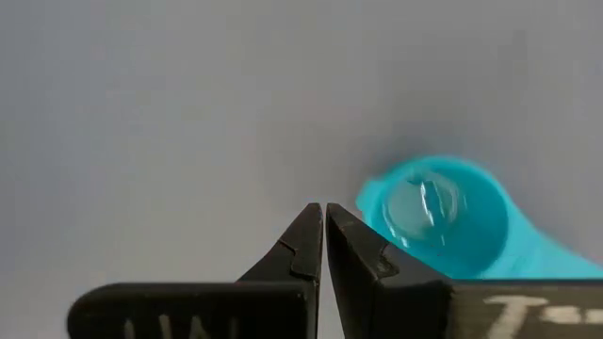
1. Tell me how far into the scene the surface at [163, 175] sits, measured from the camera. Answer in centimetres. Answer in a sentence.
The camera sees the surface at [163, 175] at a depth of 23.1 cm.
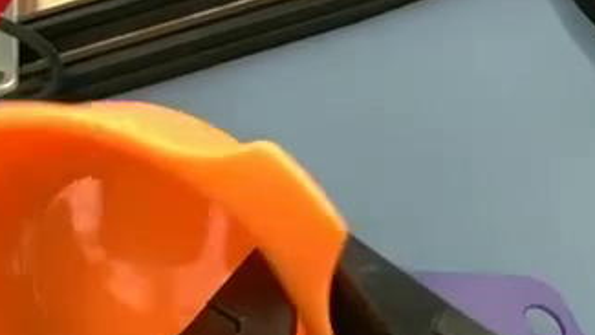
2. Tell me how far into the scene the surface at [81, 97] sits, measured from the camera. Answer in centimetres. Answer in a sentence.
The camera sees the surface at [81, 97] at a depth of 29.8 cm.
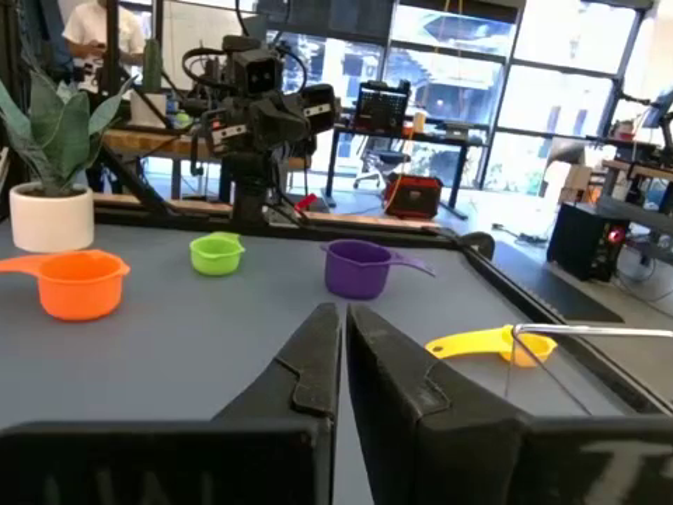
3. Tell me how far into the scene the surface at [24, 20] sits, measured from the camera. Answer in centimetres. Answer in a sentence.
The camera sees the surface at [24, 20] at a depth of 58.6 cm.
